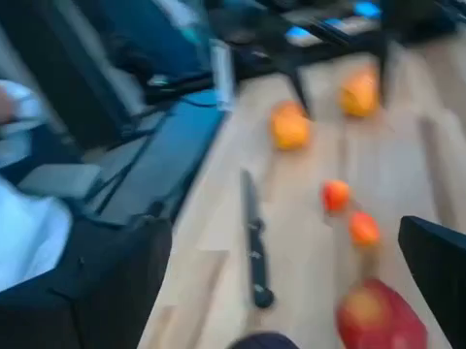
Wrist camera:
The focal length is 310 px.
For a two-finger grasp, how wide is the small orange fruit at (288, 120)? ~0.05m
What's the z-distance of the small orange fruit at (288, 120) from the camera? ~0.43m
